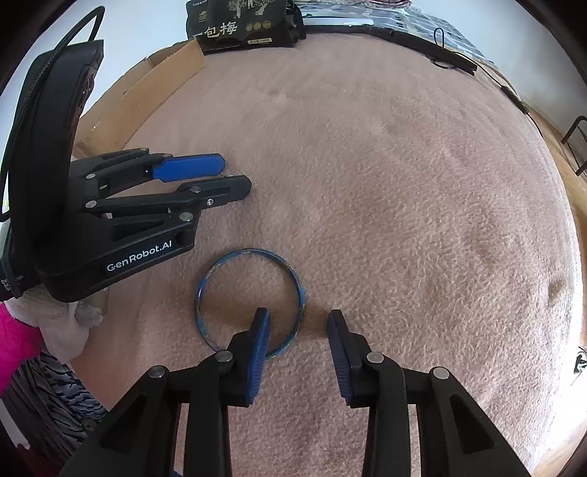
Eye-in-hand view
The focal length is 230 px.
Please tell me the depth of the surface at column 434, row 164 as seen from the camera. Give it in cm. Just the number. Answer: 14.5
I'd like to know which is nearer the camera: the surface at column 324, row 243 or the surface at column 290, row 112. Answer: surface at column 324, row 243
I want to know how far the surface at column 114, row 323 is from the camera. Give it in cm. Just the number. Answer: 14.0
From the camera, how far is the surface at column 383, row 160? Give it in cm. Just the number. Answer: 15.1
the depth at the surface at column 386, row 228? Give it in cm. Just the number. Answer: 13.5
How far is the surface at column 386, row 228 from the surface at column 383, row 160? Give it in cm. Just the number. Answer: 5.7
Roughly how far is the surface at column 118, row 131 from the surface at column 324, row 243 in the actual scene? Give it in cm. Just the number. Answer: 30.4
